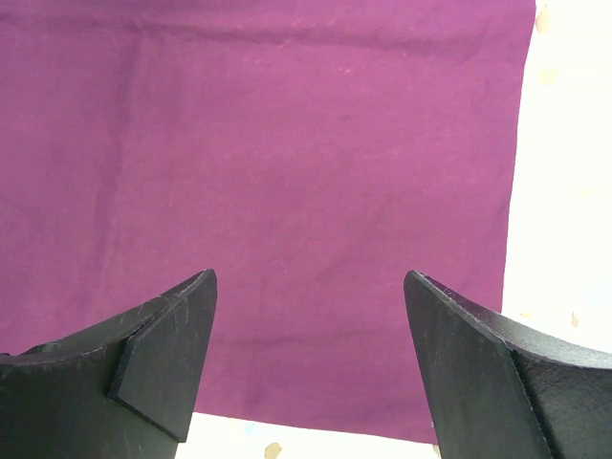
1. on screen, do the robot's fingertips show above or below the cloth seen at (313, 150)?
Below.
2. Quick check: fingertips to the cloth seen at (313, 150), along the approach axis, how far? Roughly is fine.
About 15 cm.
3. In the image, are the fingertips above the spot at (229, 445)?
Yes.
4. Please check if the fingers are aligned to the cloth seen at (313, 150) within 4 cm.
No.
